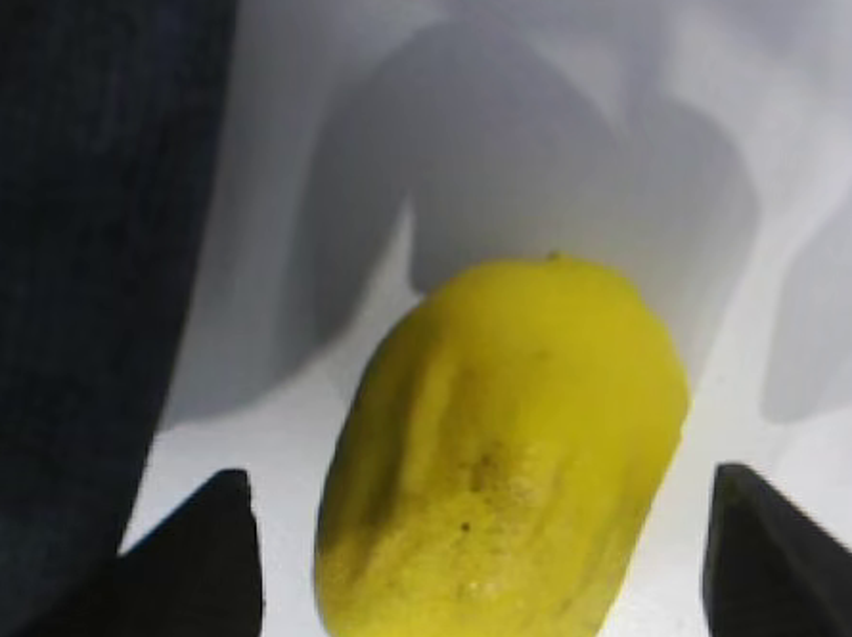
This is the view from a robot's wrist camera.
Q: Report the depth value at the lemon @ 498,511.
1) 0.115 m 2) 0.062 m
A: 1
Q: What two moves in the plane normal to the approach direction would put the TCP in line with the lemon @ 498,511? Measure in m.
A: 0.003 m right / 0.006 m up
